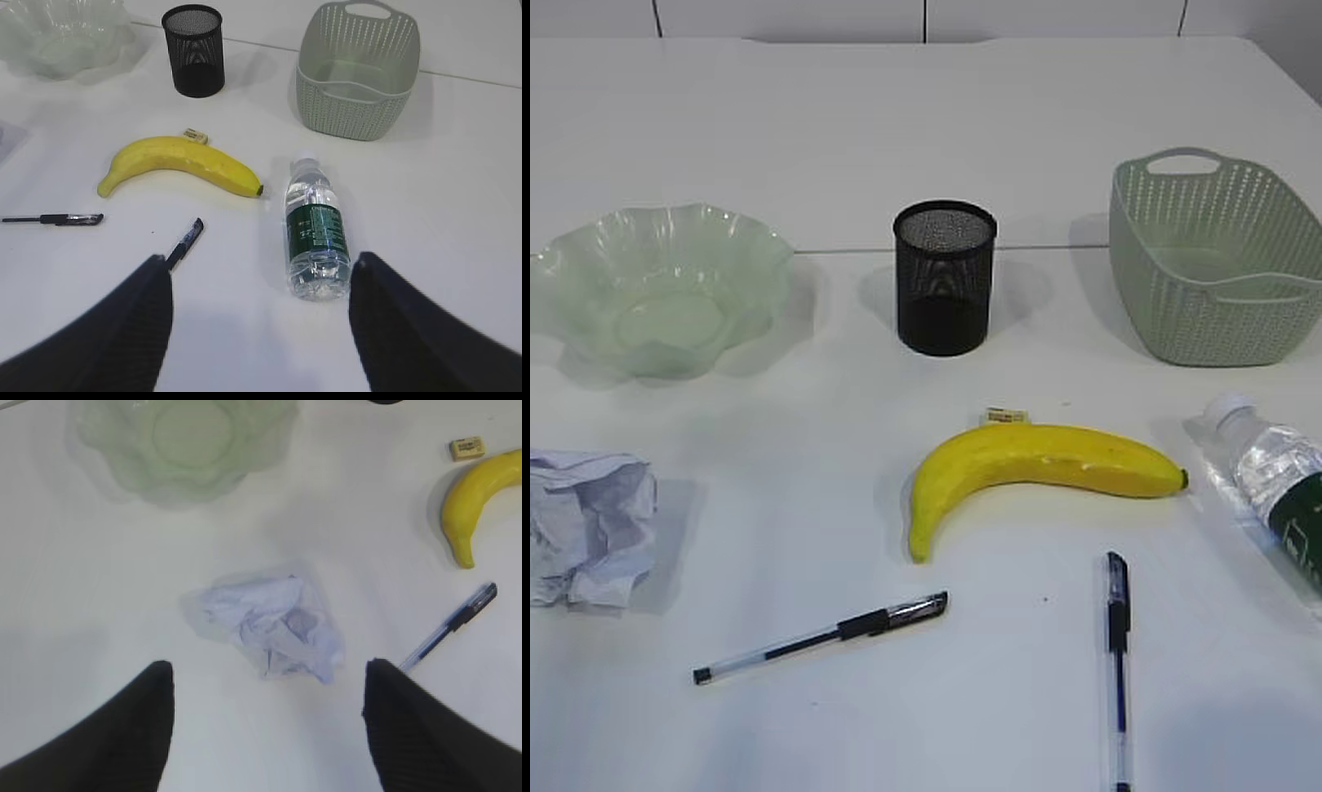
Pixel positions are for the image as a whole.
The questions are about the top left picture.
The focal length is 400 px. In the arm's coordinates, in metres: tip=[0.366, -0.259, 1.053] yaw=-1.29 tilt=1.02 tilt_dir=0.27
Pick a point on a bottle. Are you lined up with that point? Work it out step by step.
Bottle: pixel (317, 233)
Where the gripper would land if lowered straight down: (249, 390)
Error right in the image ≈ 0.068 m
Error up in the image ≈ 0.130 m
Image right, in the arm's axes = (cos(yaw), sin(yaw)) = (cos(-1.29), sin(-1.29)) = (0.277, -0.961)
Image up, in the arm's axes = (-sin(yaw), cos(yaw)) = (0.961, 0.277)
Move = error right × image right + error up × image up = 0.068 × (0.277, -0.961) + 0.130 × (0.961, 0.277) = (0.144, -0.029) m
New position = tip + move = (0.366, -0.259) + (0.144, -0.029) = (0.510, -0.288) m
Distance to move = √(0.144² + (-0.029)²) = 0.147 m
Lined up (within 0.02 m)? 0.147 ≥ 0.02, so no
